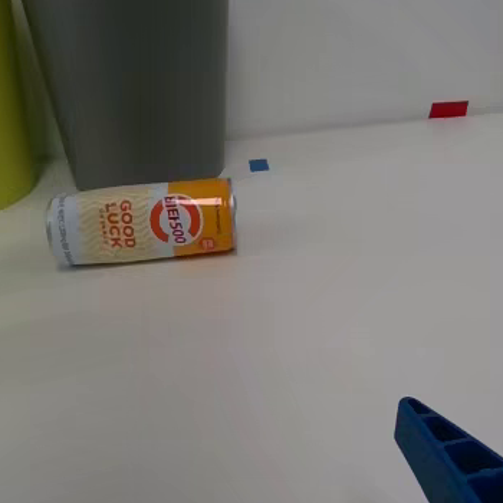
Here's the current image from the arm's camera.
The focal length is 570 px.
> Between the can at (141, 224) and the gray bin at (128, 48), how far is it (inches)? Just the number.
6.4
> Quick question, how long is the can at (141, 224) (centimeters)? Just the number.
13.2
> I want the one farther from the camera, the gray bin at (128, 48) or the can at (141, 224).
gray bin
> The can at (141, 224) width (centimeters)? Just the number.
5.5
